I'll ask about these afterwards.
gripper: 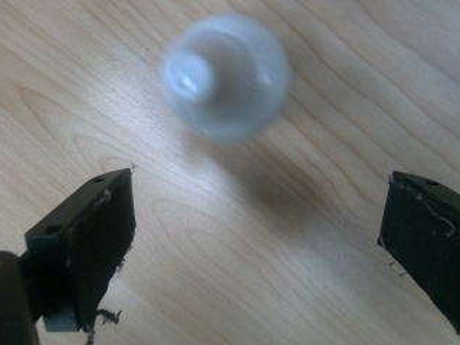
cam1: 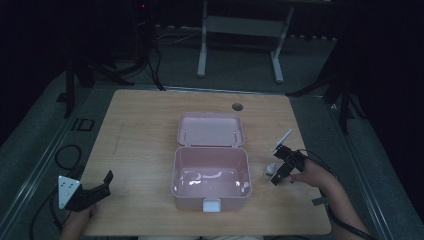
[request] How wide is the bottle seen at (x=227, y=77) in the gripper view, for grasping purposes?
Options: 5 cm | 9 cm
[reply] 5 cm
